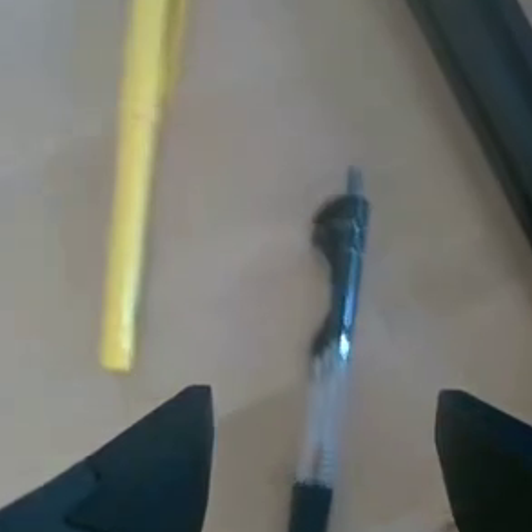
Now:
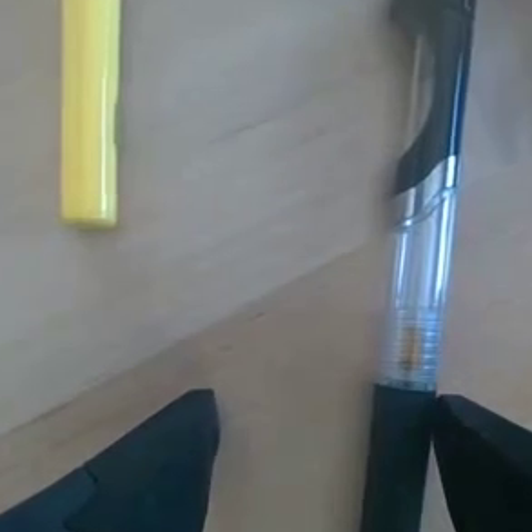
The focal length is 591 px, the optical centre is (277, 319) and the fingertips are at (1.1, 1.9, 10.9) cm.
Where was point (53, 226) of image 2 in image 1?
[92, 367]
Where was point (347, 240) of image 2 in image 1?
[281, 383]
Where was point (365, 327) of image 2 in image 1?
[290, 444]
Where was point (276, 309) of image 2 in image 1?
[232, 427]
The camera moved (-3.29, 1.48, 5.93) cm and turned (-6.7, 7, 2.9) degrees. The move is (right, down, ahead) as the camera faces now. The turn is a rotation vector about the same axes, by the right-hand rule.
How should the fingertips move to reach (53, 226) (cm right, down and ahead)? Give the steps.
Same point in image 1: (92, 367)
Lens distortion: small
Without the rotation = (92, 367) rotated by (6.7, -7, -2.9) degrees = (11, 310)
Parallax in y = 310 - 226 = 84 px
Pixels from centre = 310 - 319 = -9 px
Depth = (focal length * move down - pixels from centre * move ahead) / parallax = (591 * 1.48 - (-9) * 5.93) / 84 = (874.68 - (-53.37)) / 84 = 928.05 / 84 = 11.0 cm
Right of the camera = (x - centre x) * depth / focal length = (53 - 277) * 11.0 / 591 = -4.2 cm
Down from the camera = (y - centre y) * depth / focal length = (226 - 319) * 11.0 / 591 = -1.7 cm
Offset = (right, down, depth) - fingertips = (-4.2, -1.7, 11.0) - (1.1, 1.9, 10.9) = (-5.3, -3.6, 0.1) cm
Between the fingers? no
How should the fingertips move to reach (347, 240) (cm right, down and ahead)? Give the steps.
Same point in image 1: (281, 383)
Lens distortion: small
Without the rotation = (281, 383) rotated by (6.7, -7, -2.9) degrees = (210, 315)
Parallax in x = 210 - 347 = -137 px
Pixels from centre = 210 - 277 = -67 px
Depth = (focal length * move right - pixels from centre * move ahead) / parallax = (591 * (-3.29) - (-67) * 5.93) / (-137) = (-1944.39 - (-397.31)) / (-137) = -1547.08 / (-137) = 11.3 cm
Right of the camera = (x - centre x) * depth / focal length = (347 - 277) * 11.3 / 591 = 1.3 cm
Down from the camera = (y - centre y) * depth / focal length = (240 - 319) * 11.3 / 591 = -1.5 cm
Offset = (right, down, depth) - fingertips = (1.3, -1.5, 11.3) - (1.1, 1.9, 10.9) = (0.2, -3.4, 0.4) cm
Between the fingers? no
